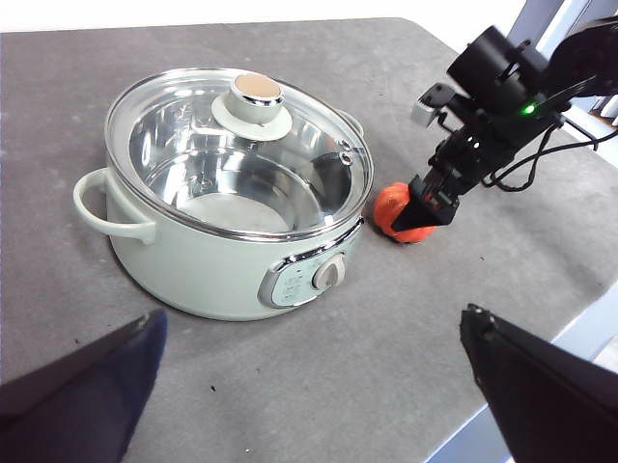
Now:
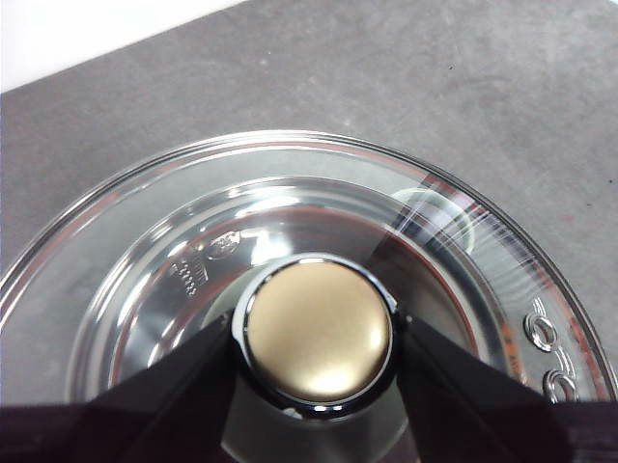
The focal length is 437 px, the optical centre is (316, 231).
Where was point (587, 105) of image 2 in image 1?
hidden
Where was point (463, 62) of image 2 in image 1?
[390, 93]
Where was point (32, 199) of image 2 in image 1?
[60, 93]
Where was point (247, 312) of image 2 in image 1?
moved
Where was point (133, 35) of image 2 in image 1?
[155, 21]
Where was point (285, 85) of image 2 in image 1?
hidden
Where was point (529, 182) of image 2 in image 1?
[418, 165]
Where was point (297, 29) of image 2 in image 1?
[276, 47]
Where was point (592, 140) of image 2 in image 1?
hidden
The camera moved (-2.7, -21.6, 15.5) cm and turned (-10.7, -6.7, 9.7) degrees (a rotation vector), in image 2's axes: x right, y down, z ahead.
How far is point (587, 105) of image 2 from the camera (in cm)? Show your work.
In image 1: hidden, so can't triangulate
Estimated depth ≈ 58.1 cm
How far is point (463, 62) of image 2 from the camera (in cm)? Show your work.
In image 1: (390, 93)
Lens distortion: small
Without the rotation = (390, 93) rotated by (10.7, 6.7, -9.7) degrees = (418, -25)
Shift in y = -25 − 62 = -87 px
Pixels from centre = -25 − 231 = -256 px
Depth = (focal length × move down − pixels from centre × move ahead) / shift = (437 × (-21.6) − (-256) × 15.5) / (-87) = (-9439.2 − (-3968)) / (-87) = -5471.2 / (-87) = 62.9 cm
